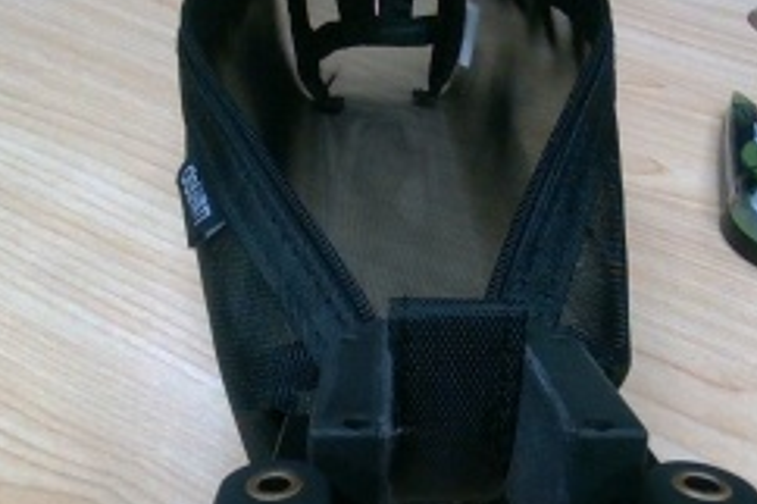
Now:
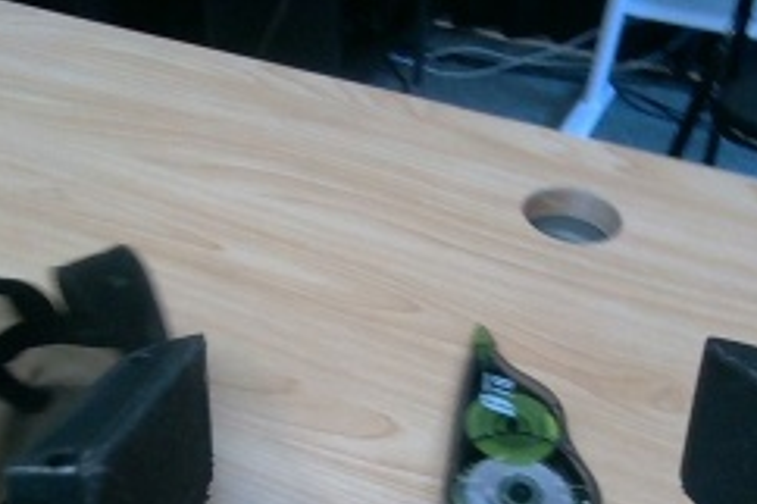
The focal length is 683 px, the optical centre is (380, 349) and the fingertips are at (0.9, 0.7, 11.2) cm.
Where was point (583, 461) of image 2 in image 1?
out of view
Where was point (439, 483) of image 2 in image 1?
[713, 208]
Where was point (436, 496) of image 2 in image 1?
[713, 217]
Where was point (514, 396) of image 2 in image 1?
out of view
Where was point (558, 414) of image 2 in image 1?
out of view
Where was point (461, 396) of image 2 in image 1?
[728, 143]
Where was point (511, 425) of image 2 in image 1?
out of view
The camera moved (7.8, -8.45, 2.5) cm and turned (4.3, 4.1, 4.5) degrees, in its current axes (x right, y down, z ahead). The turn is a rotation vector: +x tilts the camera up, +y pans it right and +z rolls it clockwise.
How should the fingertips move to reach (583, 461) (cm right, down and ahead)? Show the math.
In image 1: out of view, so can't triangulate
Depth ~ 21.8 cm
Right of the camera = (x - centre x) * depth / focal length = (583 - 380) * 21.8 / 683 = 6.5 cm
Down from the camera = (y - centre y) * depth / focal length = (461 - 349) * 21.8 / 683 = 3.6 cm
Offset = (right, down, depth) - fingertips = (6.5, 3.6, 21.8) - (0.9, 0.7, 11.2) = (5.6, 2.9, 10.6) cm
Between the fingers? no
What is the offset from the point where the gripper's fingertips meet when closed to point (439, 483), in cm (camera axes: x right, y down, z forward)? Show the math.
In image 1: (713, 208)
Lens distortion: small
Without the rotation = (713, 208) rotated by (-4.3, -4.1, -4.5) degrees = (641, 242)
Parallax in y = 242 - 483 = -241 px
Pixels from centre = 242 - 349 = -107 px
Depth = (focal length * move down - pixels from centre * move ahead) / parallax = (683 * (-8.45) - (-107) * 2.5) / (-241) = (-5771.35 - (-267.5)) / (-241) = -5503.85 / (-241) = 22.8 cm
Right of the camera = (x - centre x) * depth / focal length = (439 - 380) * 22.8 / 683 = 2.0 cm
Down from the camera = (y - centre y) * depth / focal length = (483 - 349) * 22.8 / 683 = 4.5 cm
Offset = (right, down, depth) - fingertips = (2.0, 4.5, 22.8) - (0.9, 0.7, 11.2) = (1.1, 3.8, 11.6) cm
Between the fingers? no
